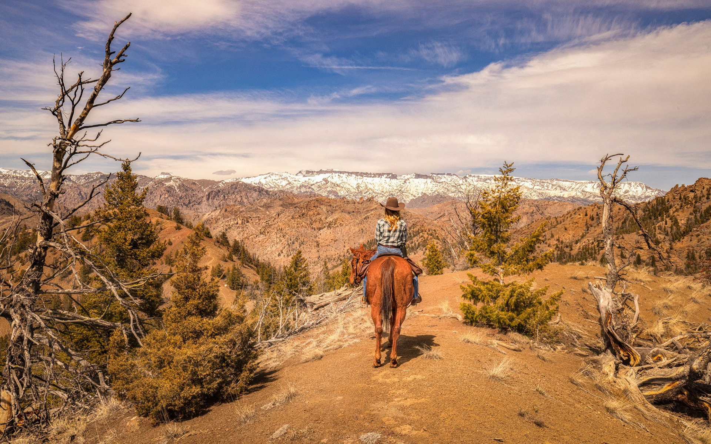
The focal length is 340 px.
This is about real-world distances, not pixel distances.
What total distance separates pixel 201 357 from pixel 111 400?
123 inches

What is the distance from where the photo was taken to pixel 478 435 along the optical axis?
480cm

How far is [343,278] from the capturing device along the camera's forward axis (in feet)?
148

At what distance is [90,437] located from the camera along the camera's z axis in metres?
6.61

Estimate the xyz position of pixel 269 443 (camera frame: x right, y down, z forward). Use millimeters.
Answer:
(-1295, 3334, 5098)

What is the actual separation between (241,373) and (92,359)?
277 inches

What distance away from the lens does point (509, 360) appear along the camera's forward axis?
774cm

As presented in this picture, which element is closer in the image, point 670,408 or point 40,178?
point 40,178

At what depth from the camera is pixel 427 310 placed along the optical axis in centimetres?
1582

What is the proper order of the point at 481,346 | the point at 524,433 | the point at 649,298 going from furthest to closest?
the point at 649,298
the point at 481,346
the point at 524,433

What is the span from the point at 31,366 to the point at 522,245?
13.2 meters

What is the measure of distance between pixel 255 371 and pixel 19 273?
5873 mm

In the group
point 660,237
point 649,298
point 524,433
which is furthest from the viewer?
point 660,237

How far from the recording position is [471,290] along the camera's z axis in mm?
11875

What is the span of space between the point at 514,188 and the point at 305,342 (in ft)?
30.6

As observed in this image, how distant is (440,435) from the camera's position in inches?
189

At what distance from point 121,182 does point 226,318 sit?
20526mm

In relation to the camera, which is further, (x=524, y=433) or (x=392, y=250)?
(x=392, y=250)

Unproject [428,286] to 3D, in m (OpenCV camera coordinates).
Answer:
(4.87, 4.33, 22.69)

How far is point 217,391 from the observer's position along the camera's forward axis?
7398mm

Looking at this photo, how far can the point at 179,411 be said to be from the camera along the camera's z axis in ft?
22.6

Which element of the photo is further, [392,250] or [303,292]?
[303,292]

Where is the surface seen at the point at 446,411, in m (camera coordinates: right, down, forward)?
(1.44, 3.03, 5.41)
